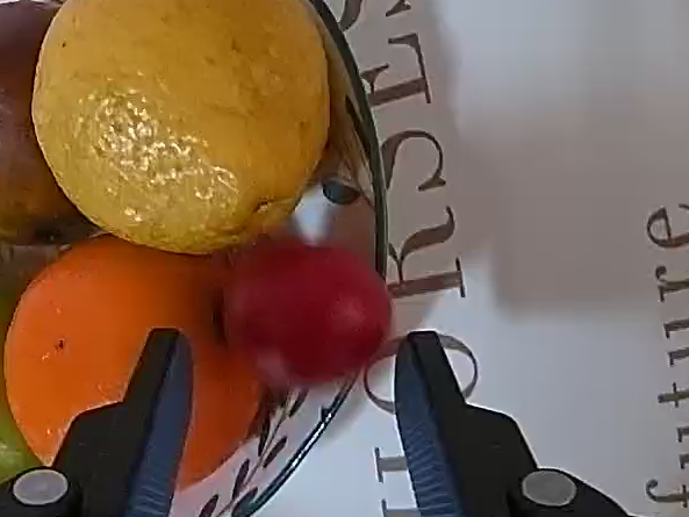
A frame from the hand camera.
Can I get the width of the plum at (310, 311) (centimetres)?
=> 3.2 centimetres.
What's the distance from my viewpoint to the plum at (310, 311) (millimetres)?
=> 130 millimetres.
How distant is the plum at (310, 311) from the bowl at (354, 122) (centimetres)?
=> 4.0 centimetres.
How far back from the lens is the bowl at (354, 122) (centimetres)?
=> 14.6 centimetres.
